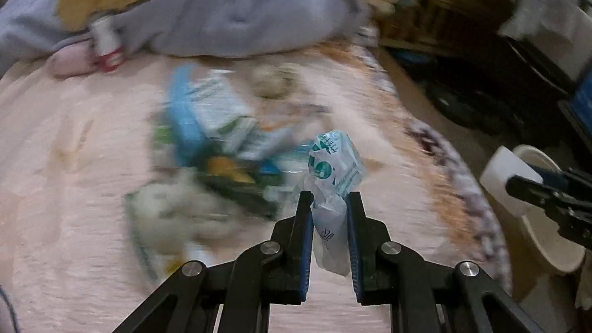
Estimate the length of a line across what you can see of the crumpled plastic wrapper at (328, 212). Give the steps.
True size ~ 6.6 cm
Edges: (320, 267), (340, 131)
Size in the image = sqrt((340 - 320)**2 + (267 - 131)**2) = 137 px
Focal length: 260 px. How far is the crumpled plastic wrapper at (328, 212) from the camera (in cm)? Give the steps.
Depth = focal length * true size / size in the image = 260 * 6.6 / 137 = 12.5 cm
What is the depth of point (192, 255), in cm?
17.4
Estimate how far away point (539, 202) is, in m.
0.15
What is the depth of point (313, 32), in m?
0.38
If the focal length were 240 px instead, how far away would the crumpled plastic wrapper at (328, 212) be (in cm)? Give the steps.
Depth = focal length * true size / size in the image = 240 * 6.6 / 137 = 11.6 cm
